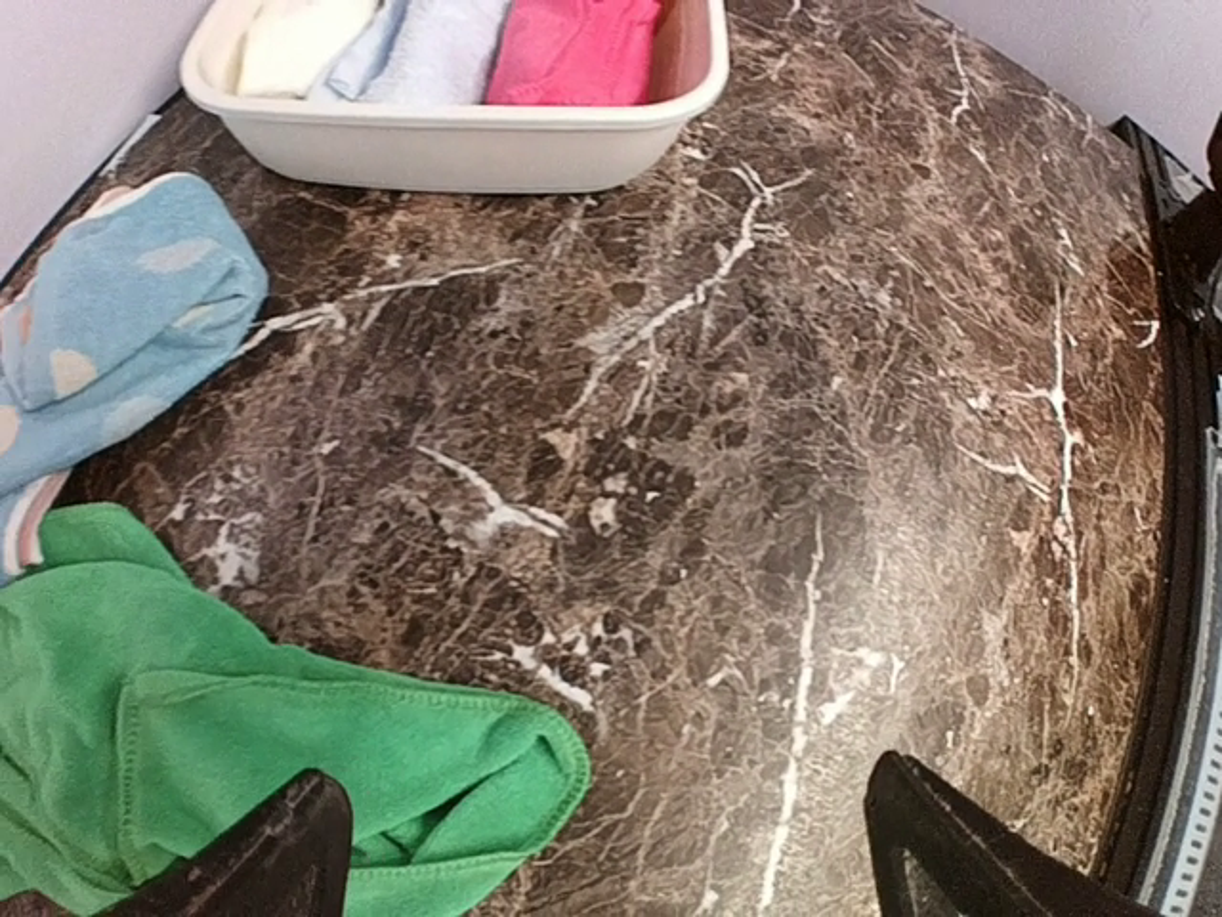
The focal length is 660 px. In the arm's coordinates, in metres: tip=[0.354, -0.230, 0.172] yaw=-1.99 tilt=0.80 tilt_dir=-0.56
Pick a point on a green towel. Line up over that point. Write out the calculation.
Green towel: at (155, 715)
Where the gripper would land: (555, 751)
Error right in the picture: about -0.144 m
Error up in the picture: about 0.002 m
Picture right, in the arm's axes = (cos(yaw), sin(yaw)) = (cos(-1.99), sin(-1.99)) = (-0.407, -0.913)
Picture up, in the arm's axes = (-sin(yaw), cos(yaw)) = (0.913, -0.407)
Move = error right * picture right + error up * picture up = -0.144 * (-0.407, -0.913) + 0.002 * (0.913, -0.407) = (0.060, 0.131) m
Target = tip + move = (0.354, -0.230) + (0.060, 0.131) = (0.414, -0.099) m
Length of the move = sqrt(0.060^2 + 0.131^2) = 0.144 m
Lined up to begin with (within 0.02 m)? 0.144 >= 0.02, so no
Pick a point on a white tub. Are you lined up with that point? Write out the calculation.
White tub: at (455, 148)
Where the gripper would land: (555, 751)
Error right in the picture: about -0.050 m
Error up in the picture: about 0.244 m
Picture right, in the arm's axes = (cos(yaw), sin(yaw)) = (cos(-1.99), sin(-1.99)) = (-0.407, -0.913)
Picture up, in the arm's axes = (-sin(yaw), cos(yaw)) = (0.913, -0.407)
Move = error right * picture right + error up * picture up = -0.050 * (-0.407, -0.913) + 0.244 * (0.913, -0.407) = (0.243, -0.054) m
Target = tip + move = (0.354, -0.230) + (0.243, -0.054) = (0.597, -0.284) m
Length of the move = sqrt(0.243^2 + (-0.054)^2) = 0.249 m
Lined up (within 0.02 m)? 0.249 >= 0.02, so no
